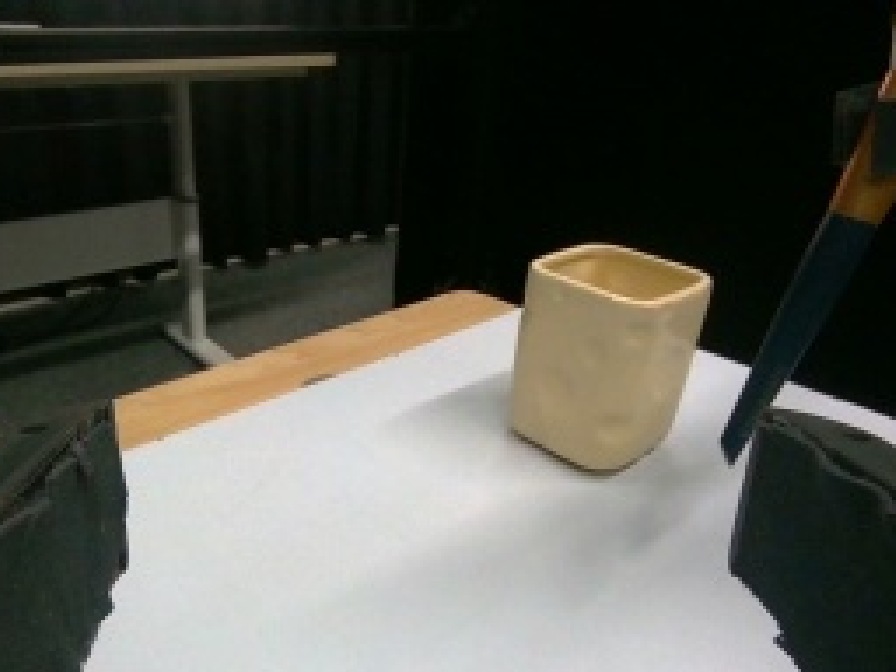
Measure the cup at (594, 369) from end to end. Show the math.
Physical size ~ 13.5 cm
Opposite edges: (567, 459), (630, 251)
Size in pixels = sqrt((630 - 567)**2 + (459 - 251)**2) = 217 px
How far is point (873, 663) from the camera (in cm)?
7.7
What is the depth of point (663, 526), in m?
0.410
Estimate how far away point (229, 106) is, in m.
2.316
